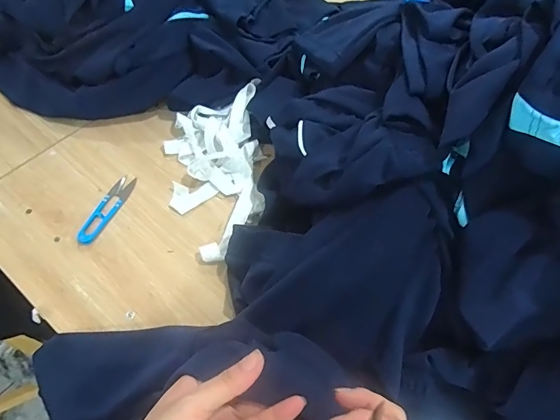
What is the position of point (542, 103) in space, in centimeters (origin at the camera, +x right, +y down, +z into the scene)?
(22.4, -9.1, 34.7)

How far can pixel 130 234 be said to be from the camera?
0.562 metres

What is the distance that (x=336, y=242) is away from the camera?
1.418 ft

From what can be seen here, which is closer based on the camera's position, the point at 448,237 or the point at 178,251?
the point at 448,237

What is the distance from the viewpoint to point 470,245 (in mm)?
410

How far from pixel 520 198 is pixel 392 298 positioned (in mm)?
158

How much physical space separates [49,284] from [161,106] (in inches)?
13.07

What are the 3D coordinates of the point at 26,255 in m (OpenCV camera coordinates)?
(-0.337, 0.060, 0.543)

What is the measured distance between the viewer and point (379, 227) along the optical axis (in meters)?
0.421

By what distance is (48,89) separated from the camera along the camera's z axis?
655 millimetres

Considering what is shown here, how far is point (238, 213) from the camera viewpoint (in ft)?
1.879

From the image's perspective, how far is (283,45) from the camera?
2.286 ft

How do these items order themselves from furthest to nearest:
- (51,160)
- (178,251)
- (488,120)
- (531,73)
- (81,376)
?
(51,160) > (178,251) > (81,376) > (488,120) > (531,73)

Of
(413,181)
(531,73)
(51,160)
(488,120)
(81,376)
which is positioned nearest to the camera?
(531,73)

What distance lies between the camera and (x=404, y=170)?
41.3cm

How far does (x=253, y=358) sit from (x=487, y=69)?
32.7 centimetres

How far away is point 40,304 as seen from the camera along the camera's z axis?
506mm

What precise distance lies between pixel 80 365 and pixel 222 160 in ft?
1.064

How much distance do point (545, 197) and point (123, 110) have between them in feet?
1.955

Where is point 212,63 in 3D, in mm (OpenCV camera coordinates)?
(-107, -232, 643)

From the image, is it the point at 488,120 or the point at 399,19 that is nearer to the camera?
the point at 488,120

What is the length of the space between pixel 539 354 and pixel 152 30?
641 mm
